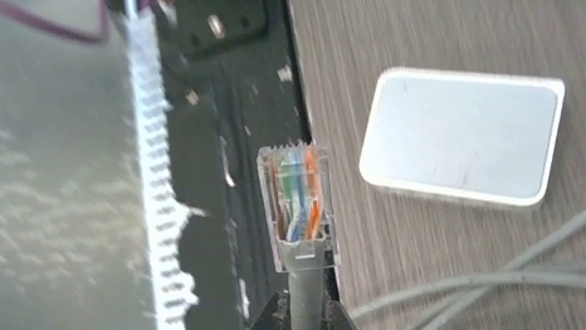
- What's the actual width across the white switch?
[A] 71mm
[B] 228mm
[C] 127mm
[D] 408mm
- A
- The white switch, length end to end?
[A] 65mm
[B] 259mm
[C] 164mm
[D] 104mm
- D
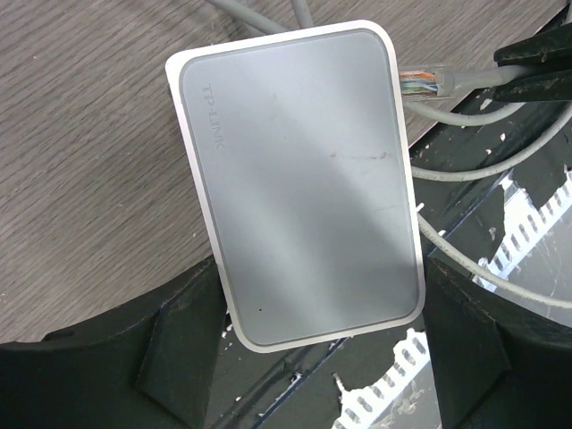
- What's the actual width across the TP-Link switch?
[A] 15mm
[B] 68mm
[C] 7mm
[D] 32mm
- B
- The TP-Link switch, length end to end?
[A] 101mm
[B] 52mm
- A
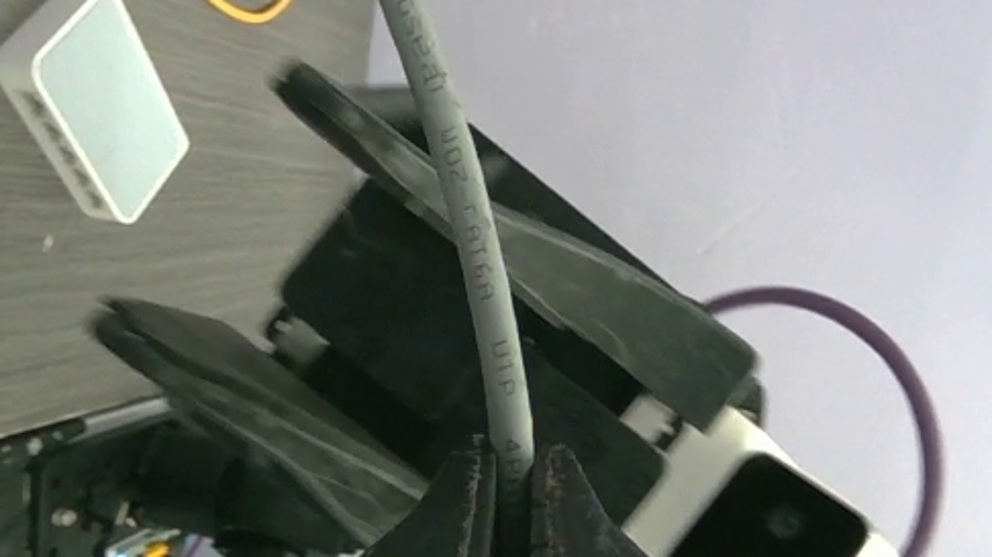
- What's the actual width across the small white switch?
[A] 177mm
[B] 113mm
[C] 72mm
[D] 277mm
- C
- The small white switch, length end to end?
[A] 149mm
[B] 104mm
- B
